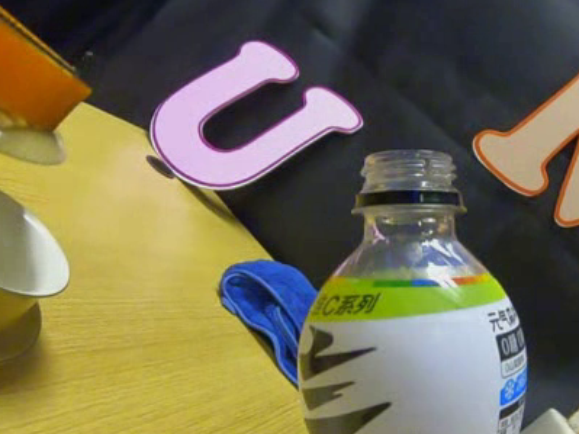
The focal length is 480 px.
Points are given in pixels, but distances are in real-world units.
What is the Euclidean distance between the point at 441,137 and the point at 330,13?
~31.7 centimetres.
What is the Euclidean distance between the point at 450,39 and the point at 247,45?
~33.6 centimetres.
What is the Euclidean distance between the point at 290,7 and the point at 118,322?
~66.3 centimetres.
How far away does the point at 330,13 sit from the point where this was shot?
~73.1 centimetres.
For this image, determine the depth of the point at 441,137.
~66.5 centimetres.
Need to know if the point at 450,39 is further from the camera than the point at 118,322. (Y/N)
Y.
